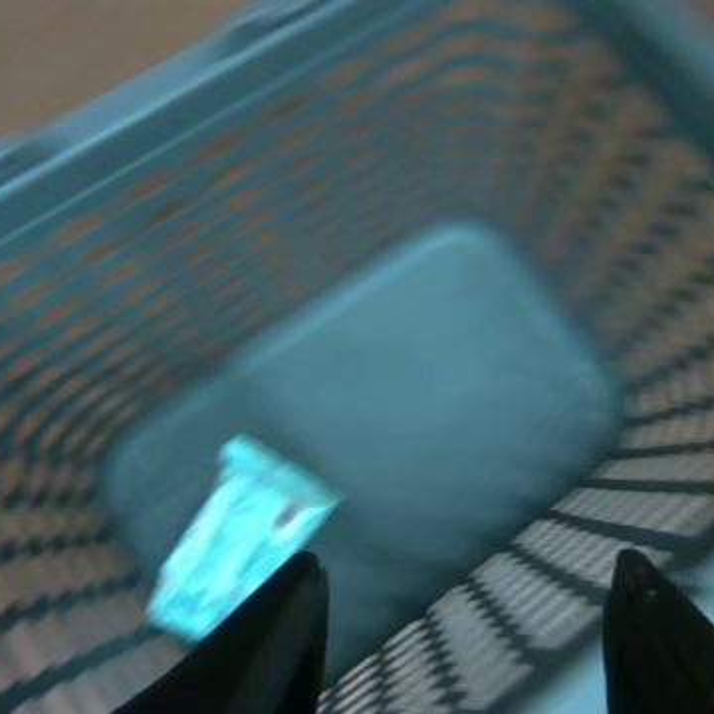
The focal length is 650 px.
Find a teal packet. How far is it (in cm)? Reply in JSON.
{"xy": [264, 512], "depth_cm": 43.7}
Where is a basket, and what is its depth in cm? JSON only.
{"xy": [423, 244], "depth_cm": 51.3}
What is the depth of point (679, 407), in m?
0.407
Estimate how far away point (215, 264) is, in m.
0.375
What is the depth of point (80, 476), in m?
0.426
